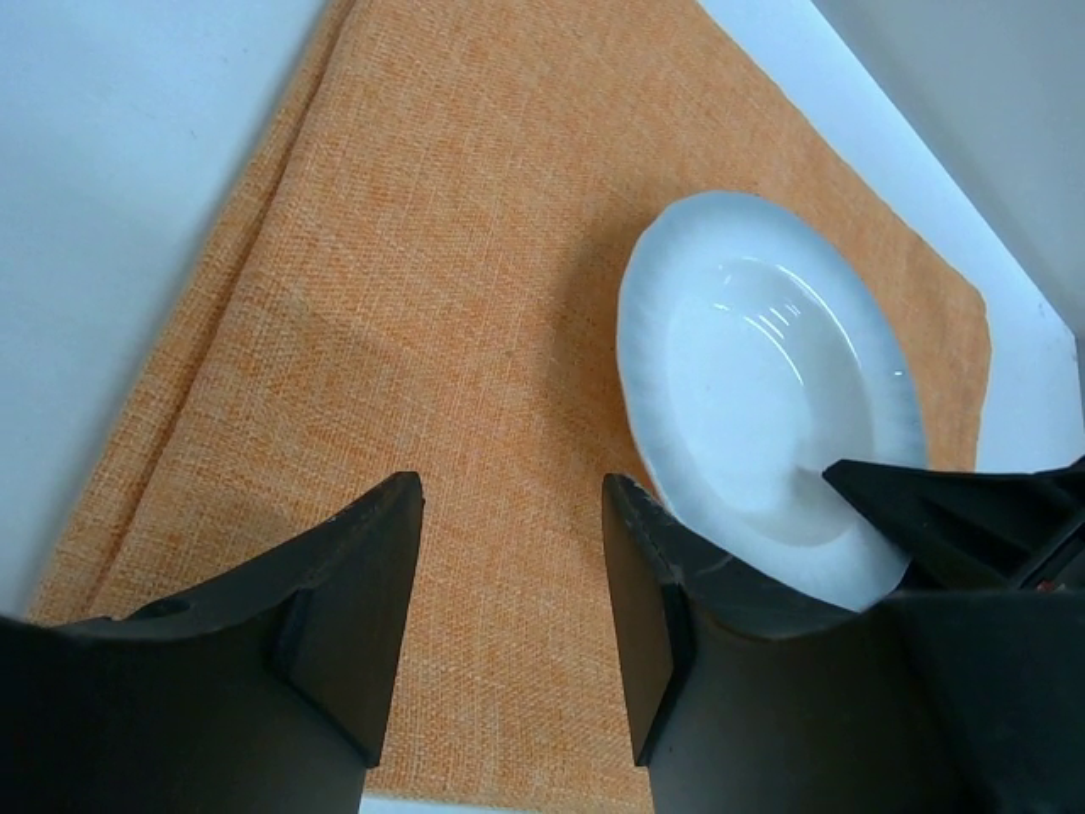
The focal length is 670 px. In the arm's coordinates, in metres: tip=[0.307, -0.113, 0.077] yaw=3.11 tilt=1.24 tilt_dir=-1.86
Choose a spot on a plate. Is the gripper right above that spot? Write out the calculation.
Plate: pixel (762, 390)
Where the gripper would land: (406, 515)
Error right in the picture ≈ 0.170 m
Error up in the picture ≈ 0.068 m
Picture right, in the arm's axes = (cos(yaw), sin(yaw)) = (cos(3.11), sin(3.11)) = (-1.000, 0.032)
Picture up, in the arm's axes = (-sin(yaw), cos(yaw)) = (-0.032, -1.000)
Move = error right × picture right + error up × picture up = 0.170 × (-1.000, 0.032) + 0.068 × (-0.032, -1.000) = (-0.172, -0.063) m
Goal = tip + move = (0.307, -0.113) + (-0.172, -0.063) = (0.135, -0.176) m
Length of the move = √((-0.172)² + (-0.063)²) = 0.183 m
Lined up (within 0.02 m)? 0.183 ≥ 0.02, so no
